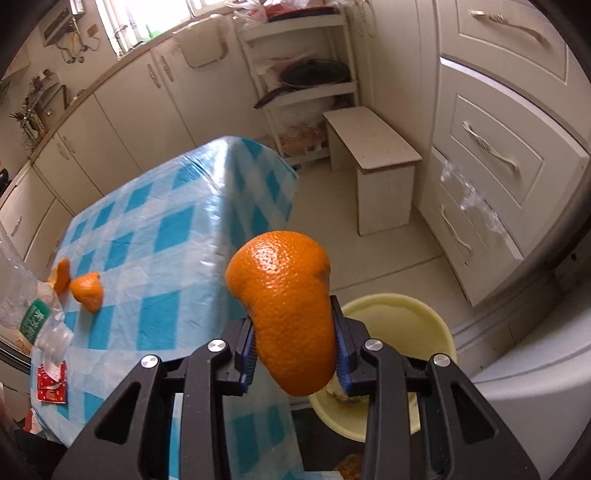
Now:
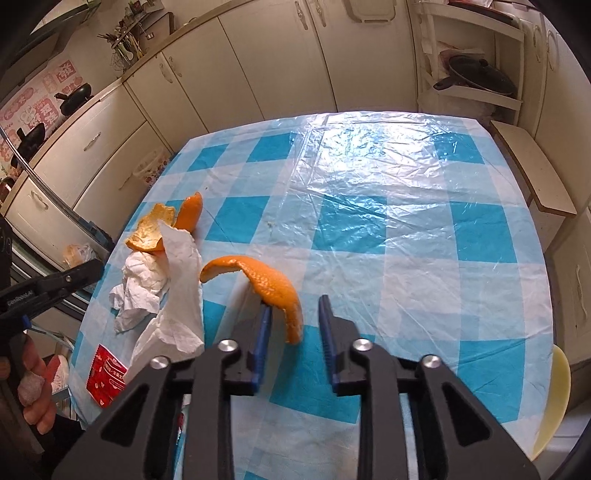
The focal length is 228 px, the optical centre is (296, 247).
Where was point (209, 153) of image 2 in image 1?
[80, 228]
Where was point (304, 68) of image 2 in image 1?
[165, 123]
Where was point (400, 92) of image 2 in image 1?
[248, 117]
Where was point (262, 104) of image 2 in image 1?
[140, 163]
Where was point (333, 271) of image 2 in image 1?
[107, 279]
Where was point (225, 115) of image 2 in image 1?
[114, 180]
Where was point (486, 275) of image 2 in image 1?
[164, 256]
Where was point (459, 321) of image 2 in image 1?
[144, 288]
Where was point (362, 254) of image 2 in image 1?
[117, 266]
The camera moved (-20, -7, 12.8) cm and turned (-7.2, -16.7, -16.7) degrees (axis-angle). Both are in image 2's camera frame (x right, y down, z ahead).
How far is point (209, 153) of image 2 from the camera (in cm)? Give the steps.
Same point in image 1: (80, 228)
Lens distortion: too large to triangulate
Estimated depth ~ 31.5 cm
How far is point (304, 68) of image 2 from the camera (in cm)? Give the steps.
Same point in image 1: (165, 123)
Lens distortion: too large to triangulate
Estimated depth ~ 73.2 cm
